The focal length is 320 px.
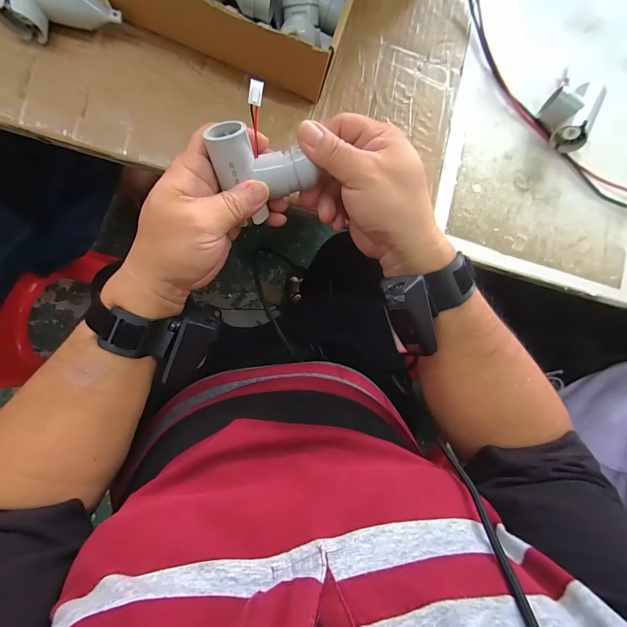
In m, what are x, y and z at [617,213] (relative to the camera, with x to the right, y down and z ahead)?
(0.382, -0.126, 0.401)

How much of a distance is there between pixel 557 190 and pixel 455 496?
0.370 m

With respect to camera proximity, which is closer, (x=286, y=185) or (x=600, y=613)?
(x=600, y=613)

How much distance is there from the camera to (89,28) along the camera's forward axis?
0.290 metres

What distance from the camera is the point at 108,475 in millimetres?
278

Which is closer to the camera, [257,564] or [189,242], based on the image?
[257,564]

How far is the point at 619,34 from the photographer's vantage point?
0.408 meters

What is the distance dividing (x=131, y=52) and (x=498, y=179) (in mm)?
406

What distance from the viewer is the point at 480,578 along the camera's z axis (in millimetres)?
173

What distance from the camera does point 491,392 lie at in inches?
10.47

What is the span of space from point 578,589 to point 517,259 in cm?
29.9

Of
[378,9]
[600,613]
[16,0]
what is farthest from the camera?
[378,9]

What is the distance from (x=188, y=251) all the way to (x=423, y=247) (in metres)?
0.176

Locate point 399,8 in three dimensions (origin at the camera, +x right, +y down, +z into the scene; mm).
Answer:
(94, -335, 351)

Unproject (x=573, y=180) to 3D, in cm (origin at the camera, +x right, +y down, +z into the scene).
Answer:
(31.4, -16.1, 38.5)

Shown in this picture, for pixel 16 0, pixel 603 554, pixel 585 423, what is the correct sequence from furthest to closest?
pixel 585 423, pixel 16 0, pixel 603 554

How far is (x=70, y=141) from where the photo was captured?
0.977ft

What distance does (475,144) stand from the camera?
36.6 cm

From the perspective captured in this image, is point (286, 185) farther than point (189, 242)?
Yes

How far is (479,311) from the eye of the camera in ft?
0.862

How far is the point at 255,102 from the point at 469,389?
0.910ft

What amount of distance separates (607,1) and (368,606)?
677 millimetres

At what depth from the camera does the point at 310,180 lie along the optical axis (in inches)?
10.02
